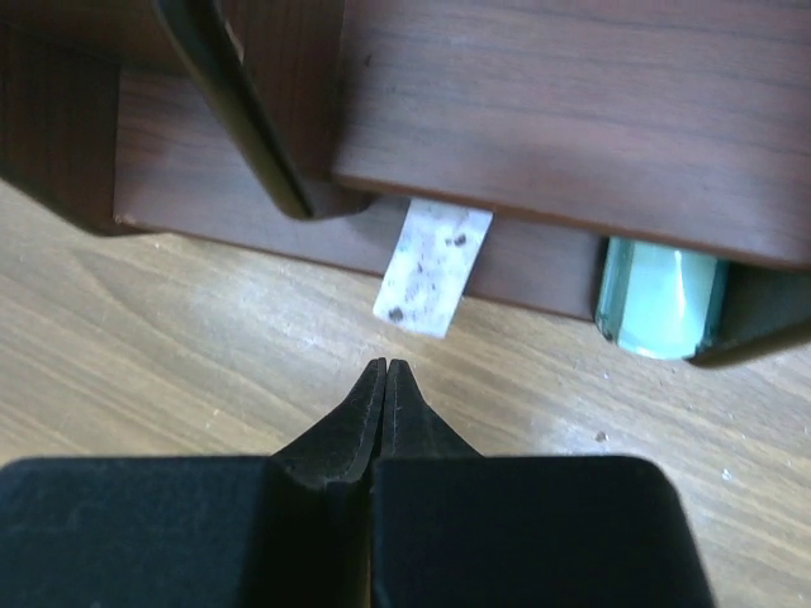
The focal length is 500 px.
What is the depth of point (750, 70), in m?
0.082
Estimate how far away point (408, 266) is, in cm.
12.6
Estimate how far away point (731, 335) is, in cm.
11.3
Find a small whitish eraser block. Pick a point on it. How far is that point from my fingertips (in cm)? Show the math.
Where the fingertips would meet: at (388, 372), depth ~ 14.9 cm
Small whitish eraser block: at (444, 234), depth ~ 12.2 cm
Forward = object depth - fingertip depth = 12.2 - 14.9 = -2.7 cm
Right of the fingertips ~ 1.5 cm
Down from the fingertips ~ -3.7 cm
Distance = sqrt(forward**2 + right**2 + down**2) = sqrt((-2.7)**2 + 1.5**2 + (-3.7)**2) = 4.8 cm
